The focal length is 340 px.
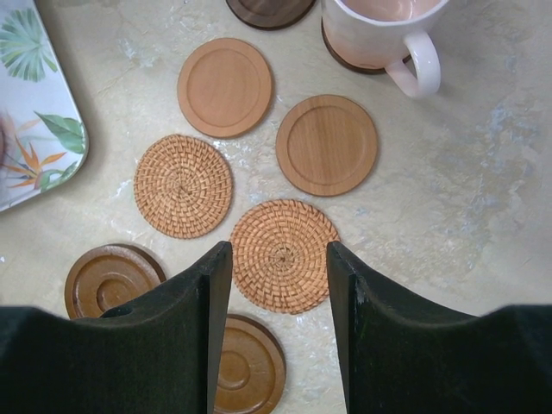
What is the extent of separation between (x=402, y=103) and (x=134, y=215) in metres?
0.274

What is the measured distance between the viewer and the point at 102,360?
0.160 feet

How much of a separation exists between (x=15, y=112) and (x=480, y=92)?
0.444 m

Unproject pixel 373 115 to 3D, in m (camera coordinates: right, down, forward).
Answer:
(0.081, -0.085, 0.299)

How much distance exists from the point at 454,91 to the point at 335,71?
0.339ft

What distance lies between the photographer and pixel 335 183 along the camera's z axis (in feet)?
0.994

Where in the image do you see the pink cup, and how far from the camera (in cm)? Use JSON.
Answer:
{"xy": [379, 35], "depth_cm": 21.5}

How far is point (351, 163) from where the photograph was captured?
11.82 inches

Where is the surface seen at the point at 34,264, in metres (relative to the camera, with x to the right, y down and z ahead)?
(-0.263, 0.056, 0.356)

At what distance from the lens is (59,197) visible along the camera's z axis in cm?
34.7

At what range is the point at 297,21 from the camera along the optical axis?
0.302m

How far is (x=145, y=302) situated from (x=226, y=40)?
28.6 cm

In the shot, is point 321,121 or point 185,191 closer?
point 321,121

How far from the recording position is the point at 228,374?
329 millimetres

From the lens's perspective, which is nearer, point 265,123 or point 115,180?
point 265,123

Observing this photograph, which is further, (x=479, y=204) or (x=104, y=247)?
(x=104, y=247)

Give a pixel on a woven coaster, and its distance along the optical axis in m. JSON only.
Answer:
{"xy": [284, 250], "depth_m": 0.314}

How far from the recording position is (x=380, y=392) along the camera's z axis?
0.238 ft

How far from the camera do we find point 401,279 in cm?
30.7
